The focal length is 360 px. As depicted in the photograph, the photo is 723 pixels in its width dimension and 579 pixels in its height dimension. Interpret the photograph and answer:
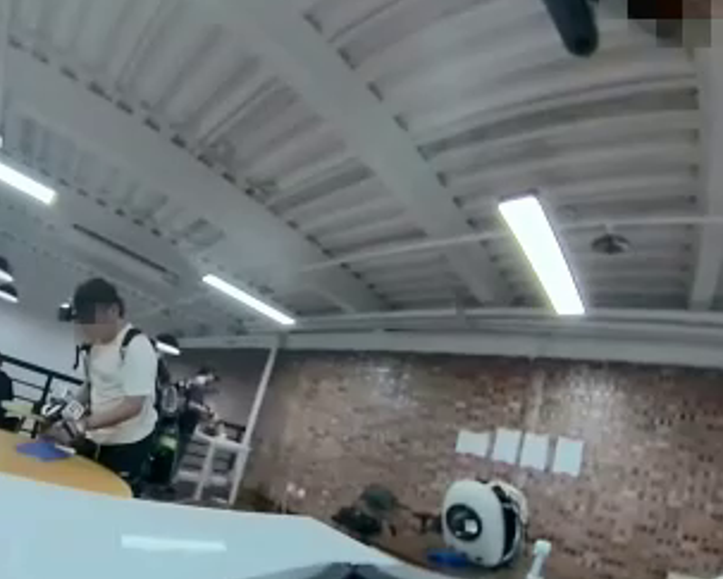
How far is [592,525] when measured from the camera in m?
2.06

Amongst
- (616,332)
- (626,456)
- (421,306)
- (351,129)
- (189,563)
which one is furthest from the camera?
(421,306)

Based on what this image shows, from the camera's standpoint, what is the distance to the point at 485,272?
298.6 centimetres

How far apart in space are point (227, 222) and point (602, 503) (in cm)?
370.8

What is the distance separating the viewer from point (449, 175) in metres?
2.38

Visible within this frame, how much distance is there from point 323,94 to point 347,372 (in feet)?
10.78

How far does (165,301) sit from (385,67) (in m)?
4.29

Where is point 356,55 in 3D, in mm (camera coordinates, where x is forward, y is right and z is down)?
(1792, -16, -1204)

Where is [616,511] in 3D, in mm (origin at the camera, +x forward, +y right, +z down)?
(2023, 1958, 1523)

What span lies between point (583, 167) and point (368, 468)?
10.625 ft

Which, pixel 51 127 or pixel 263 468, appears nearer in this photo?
pixel 51 127

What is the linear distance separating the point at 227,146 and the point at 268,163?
32.0cm

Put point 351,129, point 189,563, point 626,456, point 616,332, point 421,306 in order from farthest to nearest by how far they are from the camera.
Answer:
point 421,306 > point 616,332 > point 626,456 > point 351,129 > point 189,563

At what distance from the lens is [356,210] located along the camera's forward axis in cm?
301.5

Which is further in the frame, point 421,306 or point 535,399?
point 421,306

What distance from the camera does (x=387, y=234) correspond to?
3.23m

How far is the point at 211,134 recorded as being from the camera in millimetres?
2503

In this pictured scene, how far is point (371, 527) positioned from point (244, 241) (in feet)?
9.22

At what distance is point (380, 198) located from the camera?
2807 millimetres

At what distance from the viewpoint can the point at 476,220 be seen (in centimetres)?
269.4

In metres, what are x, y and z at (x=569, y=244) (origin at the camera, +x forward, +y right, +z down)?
(2.565, 1.531, -0.394)

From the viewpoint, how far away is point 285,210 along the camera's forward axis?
10.552 ft

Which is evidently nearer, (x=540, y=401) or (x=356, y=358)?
(x=540, y=401)
